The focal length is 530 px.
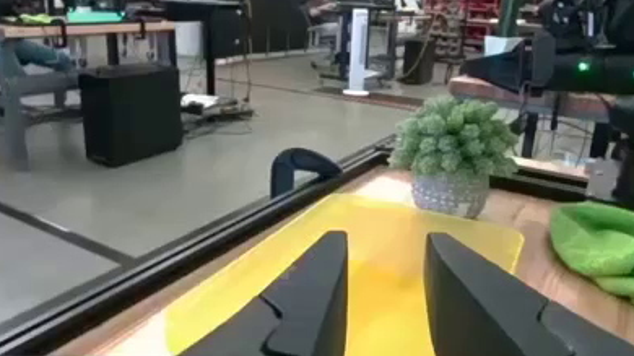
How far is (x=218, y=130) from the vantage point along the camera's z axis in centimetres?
387.5

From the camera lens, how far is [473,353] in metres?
0.079

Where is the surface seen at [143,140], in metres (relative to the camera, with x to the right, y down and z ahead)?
(-1.032, -0.225, 3.209)

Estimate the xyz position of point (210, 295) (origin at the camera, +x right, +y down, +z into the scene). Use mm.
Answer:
(-76, 84, 384)

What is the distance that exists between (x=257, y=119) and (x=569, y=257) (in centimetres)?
380.2

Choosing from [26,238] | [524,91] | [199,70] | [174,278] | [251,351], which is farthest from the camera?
[199,70]

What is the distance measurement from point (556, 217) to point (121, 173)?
109.70 inches

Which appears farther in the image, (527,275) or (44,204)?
(44,204)

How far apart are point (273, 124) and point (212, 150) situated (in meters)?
0.718

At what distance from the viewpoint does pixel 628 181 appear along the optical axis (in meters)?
0.634

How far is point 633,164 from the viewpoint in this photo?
62.6 cm

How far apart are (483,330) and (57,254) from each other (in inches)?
90.33

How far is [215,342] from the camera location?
0.211ft

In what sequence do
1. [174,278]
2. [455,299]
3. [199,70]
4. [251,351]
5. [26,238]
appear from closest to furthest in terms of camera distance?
[251,351], [455,299], [174,278], [26,238], [199,70]

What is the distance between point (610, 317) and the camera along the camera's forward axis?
42.6 cm

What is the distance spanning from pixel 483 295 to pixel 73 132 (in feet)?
13.205

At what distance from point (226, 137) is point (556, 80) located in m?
3.288

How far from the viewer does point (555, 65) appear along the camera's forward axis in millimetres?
536

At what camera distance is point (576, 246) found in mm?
519

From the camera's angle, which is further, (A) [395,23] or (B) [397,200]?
(A) [395,23]

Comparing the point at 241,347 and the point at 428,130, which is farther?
the point at 428,130

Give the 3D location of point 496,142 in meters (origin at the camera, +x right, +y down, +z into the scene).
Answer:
(0.200, -0.040, 0.574)

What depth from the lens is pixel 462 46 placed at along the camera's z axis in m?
4.800
